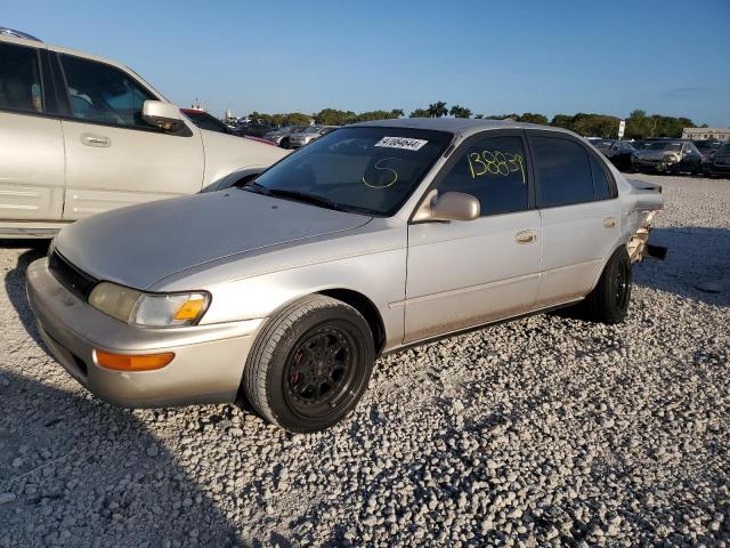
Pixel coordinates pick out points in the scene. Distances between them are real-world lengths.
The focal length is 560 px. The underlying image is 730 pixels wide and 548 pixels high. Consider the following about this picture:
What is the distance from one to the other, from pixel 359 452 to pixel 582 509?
0.95 meters

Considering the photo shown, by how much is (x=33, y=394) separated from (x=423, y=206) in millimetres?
2183

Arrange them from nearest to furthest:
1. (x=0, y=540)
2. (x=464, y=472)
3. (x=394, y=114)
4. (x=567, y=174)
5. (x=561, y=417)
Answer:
1. (x=0, y=540)
2. (x=464, y=472)
3. (x=561, y=417)
4. (x=567, y=174)
5. (x=394, y=114)

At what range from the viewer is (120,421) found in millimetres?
2637

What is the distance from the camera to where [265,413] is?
2521mm

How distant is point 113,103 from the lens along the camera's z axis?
4711mm

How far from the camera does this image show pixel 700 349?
13.4ft

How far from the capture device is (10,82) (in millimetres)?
4219

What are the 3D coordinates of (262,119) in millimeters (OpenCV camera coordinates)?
(-12180, -18439, 67312)

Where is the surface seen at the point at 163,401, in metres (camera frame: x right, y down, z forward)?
(-0.83, 0.52, 2.32)

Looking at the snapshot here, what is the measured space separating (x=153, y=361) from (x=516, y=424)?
1.79 metres

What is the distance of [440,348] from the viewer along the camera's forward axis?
377cm

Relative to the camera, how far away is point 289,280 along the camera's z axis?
249cm

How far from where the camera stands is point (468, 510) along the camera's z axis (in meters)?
2.22

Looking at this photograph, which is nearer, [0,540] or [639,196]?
[0,540]

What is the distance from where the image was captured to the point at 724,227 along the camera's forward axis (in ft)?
31.3

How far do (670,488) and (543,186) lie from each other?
6.46 feet

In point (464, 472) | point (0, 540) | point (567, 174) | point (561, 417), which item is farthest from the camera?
point (567, 174)

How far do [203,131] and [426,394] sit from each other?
338cm

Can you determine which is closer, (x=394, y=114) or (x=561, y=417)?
(x=561, y=417)

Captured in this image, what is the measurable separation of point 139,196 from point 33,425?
2.57 metres

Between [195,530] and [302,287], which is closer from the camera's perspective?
[195,530]

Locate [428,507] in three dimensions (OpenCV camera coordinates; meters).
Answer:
(0.25, 0.92, 2.22)
